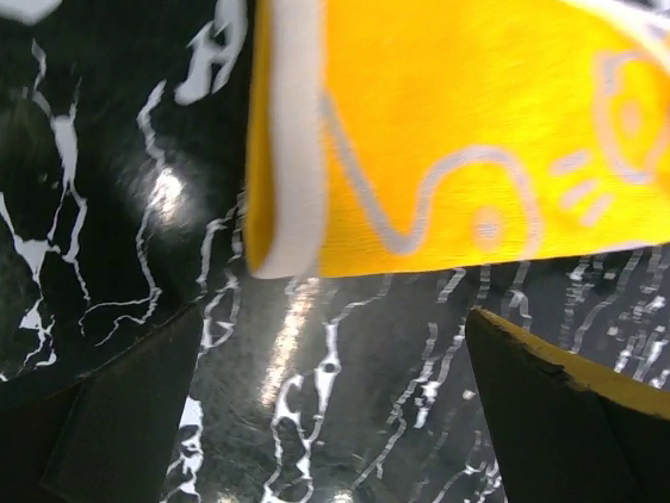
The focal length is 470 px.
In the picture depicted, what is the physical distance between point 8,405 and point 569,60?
0.759ft

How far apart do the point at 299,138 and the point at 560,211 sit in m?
0.146

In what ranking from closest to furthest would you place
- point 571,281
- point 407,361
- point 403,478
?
1. point 407,361
2. point 403,478
3. point 571,281

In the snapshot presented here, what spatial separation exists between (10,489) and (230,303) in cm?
10.1

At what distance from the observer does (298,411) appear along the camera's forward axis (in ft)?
0.634

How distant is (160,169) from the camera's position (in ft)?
0.462

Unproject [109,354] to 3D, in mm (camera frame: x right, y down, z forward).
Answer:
(-49, 22, 100)

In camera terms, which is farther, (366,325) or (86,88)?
(366,325)

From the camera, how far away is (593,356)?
12.20 inches

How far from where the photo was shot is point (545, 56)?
197 mm

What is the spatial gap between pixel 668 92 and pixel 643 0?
0.051 m

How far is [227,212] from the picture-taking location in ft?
0.507

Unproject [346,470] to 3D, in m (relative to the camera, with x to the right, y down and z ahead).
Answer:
(0.005, 0.104, 0.218)

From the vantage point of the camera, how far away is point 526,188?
0.211 metres

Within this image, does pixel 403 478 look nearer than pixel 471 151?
No

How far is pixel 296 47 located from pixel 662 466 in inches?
5.14

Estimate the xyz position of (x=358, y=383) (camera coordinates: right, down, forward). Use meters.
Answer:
(0.010, 0.059, 0.206)

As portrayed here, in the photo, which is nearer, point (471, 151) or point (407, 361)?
point (471, 151)

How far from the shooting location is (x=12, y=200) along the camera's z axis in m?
0.124

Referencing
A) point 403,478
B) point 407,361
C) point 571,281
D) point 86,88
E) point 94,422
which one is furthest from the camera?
point 571,281

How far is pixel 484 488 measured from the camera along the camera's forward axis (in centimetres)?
28.6

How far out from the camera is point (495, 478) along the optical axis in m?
0.290

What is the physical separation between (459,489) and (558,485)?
0.210 metres
